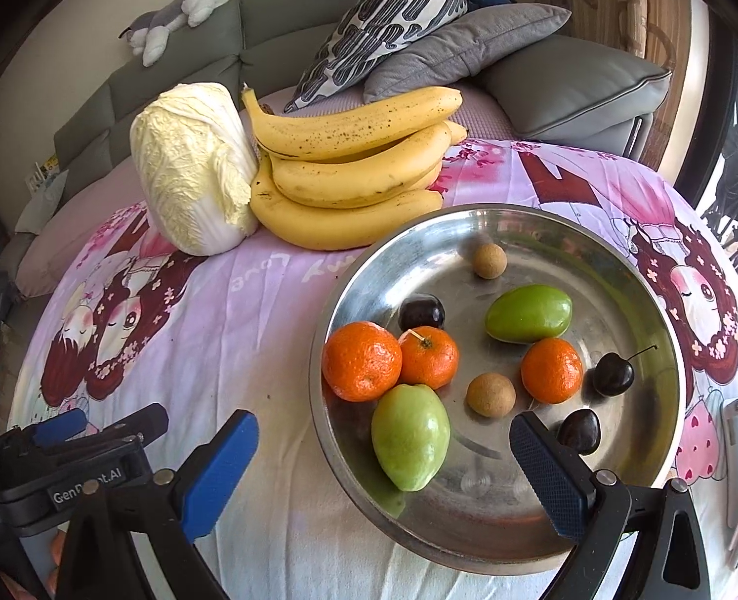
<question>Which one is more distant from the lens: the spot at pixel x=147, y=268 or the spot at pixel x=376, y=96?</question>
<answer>The spot at pixel x=376, y=96.</answer>
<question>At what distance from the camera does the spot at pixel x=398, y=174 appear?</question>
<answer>224 mm.</answer>
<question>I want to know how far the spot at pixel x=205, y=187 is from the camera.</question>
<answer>204 mm.</answer>
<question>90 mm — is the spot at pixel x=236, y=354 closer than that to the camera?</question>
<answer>No.</answer>
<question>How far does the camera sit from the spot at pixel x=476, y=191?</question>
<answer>278 mm.</answer>
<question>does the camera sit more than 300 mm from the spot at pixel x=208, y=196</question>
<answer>No.</answer>
